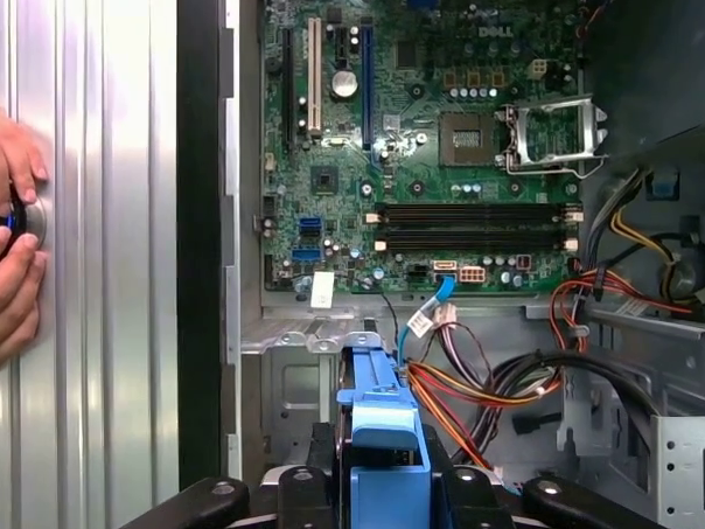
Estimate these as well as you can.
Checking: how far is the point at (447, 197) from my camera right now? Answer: 14.0 in.
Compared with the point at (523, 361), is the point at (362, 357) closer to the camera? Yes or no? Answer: Yes.
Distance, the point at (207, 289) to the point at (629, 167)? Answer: 12.1 in.
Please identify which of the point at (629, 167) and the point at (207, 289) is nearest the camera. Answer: The point at (207, 289).
